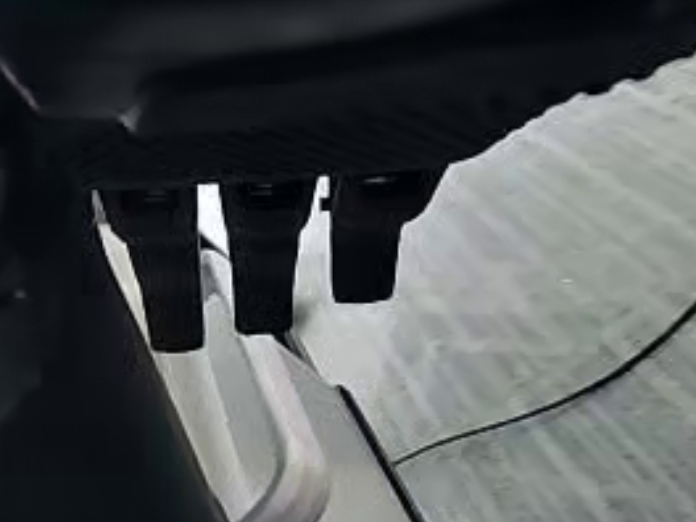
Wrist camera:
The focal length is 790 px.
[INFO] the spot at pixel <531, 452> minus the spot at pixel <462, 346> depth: -176 mm
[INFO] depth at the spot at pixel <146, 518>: 68 mm
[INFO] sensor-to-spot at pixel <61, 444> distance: 62 mm
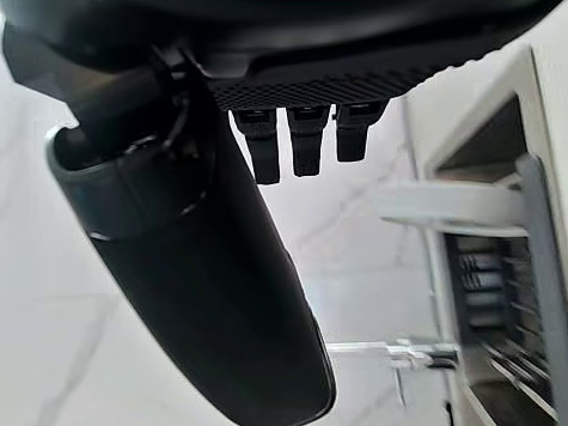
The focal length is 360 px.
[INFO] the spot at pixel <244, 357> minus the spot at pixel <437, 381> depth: -595 mm
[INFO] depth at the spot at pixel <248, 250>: 70 mm
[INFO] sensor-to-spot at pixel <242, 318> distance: 73 mm
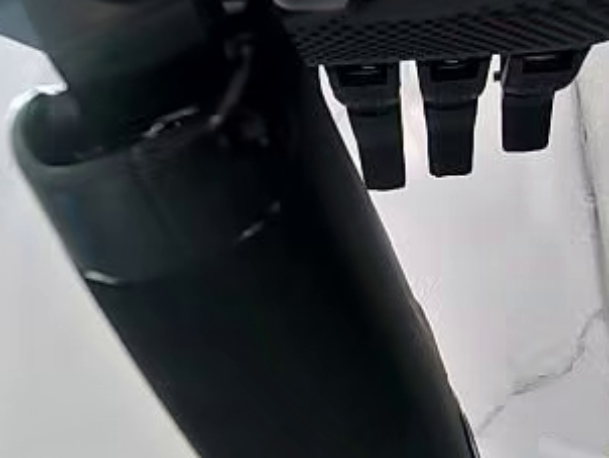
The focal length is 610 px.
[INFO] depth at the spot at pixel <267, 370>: 68 mm
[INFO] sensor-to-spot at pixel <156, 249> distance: 62 mm
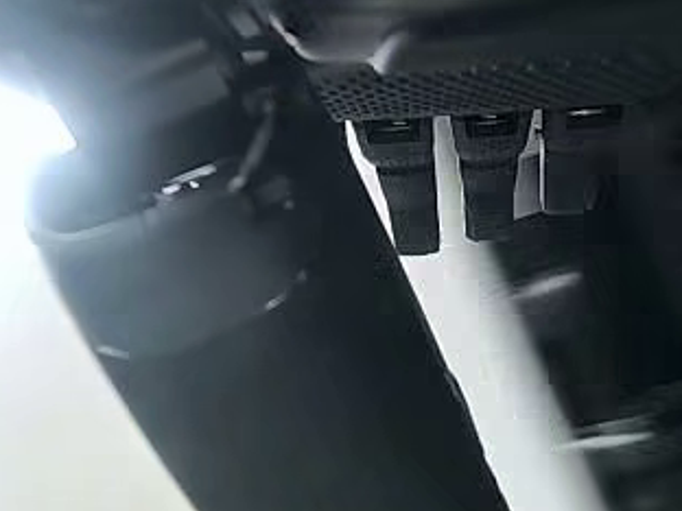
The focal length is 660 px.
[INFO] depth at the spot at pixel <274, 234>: 65 mm
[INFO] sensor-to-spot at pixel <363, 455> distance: 72 mm
